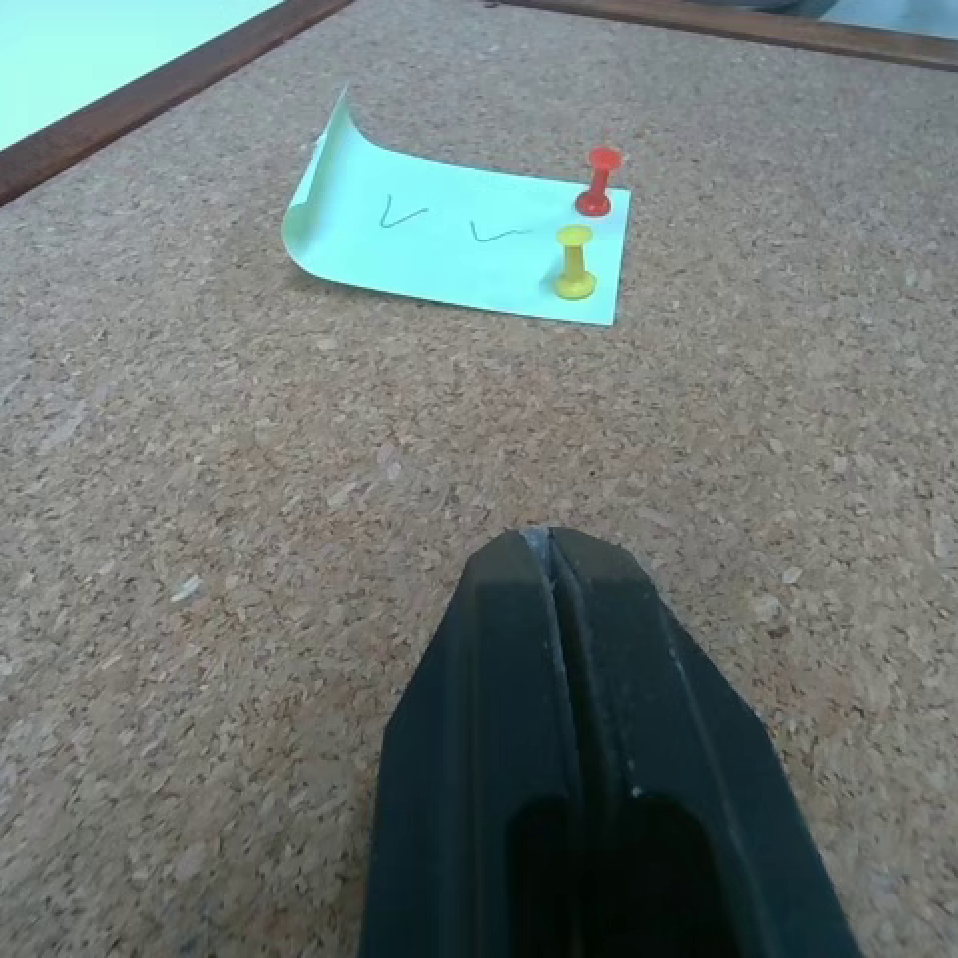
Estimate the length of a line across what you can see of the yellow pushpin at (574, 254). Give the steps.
True size ≈ 1.4 cm
Edges: (574, 224), (574, 298)
Size in pixels = 298 - 224 = 74 px
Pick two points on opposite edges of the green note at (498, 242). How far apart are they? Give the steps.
True size ≈ 7.0 cm
Edges: (304, 176), (616, 282)
Size in pixels = √((616 - 304)² + (282 - 176)²) = 330 px
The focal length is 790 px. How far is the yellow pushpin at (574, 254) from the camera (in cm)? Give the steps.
Depth = focal length · true size / size in pixels = 790 · 1.4 / 74 = 14.9 cm
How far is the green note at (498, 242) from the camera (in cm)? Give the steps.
Depth = focal length · true size / size in pixels = 790 · 7.0 / 330 = 16.8 cm
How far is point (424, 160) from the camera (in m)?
0.185
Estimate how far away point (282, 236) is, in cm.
16.6
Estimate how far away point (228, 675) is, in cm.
9.8
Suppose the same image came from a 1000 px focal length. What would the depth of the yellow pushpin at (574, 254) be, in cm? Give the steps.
Depth = focal length · true size / size in pixels = 1000 · 1.4 / 74 = 18.9 cm
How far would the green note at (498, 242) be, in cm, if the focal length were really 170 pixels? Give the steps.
Depth = focal length · true size / size in pixels = 170 · 7.0 / 330 = 3.6 cm
